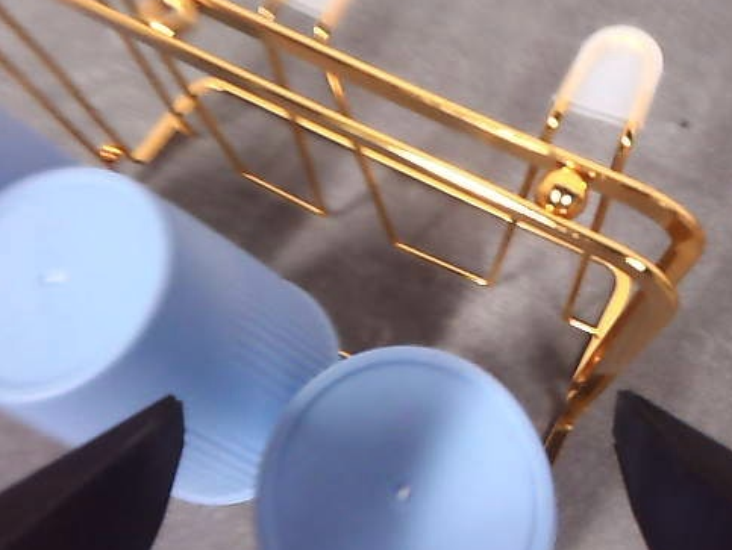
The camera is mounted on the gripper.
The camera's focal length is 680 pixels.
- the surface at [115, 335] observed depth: 150 millimeters.
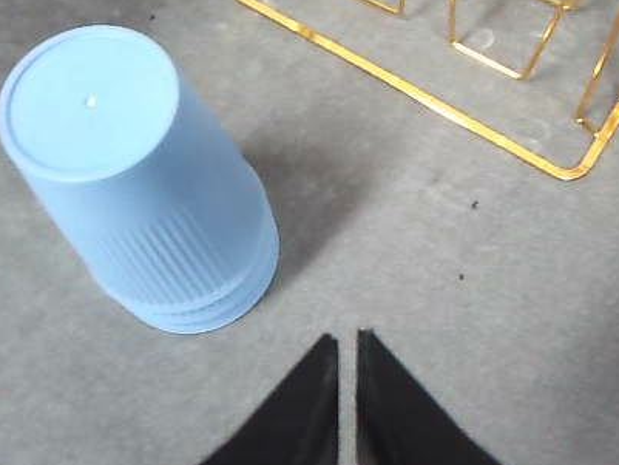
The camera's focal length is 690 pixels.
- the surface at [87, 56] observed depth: 225 millimeters.
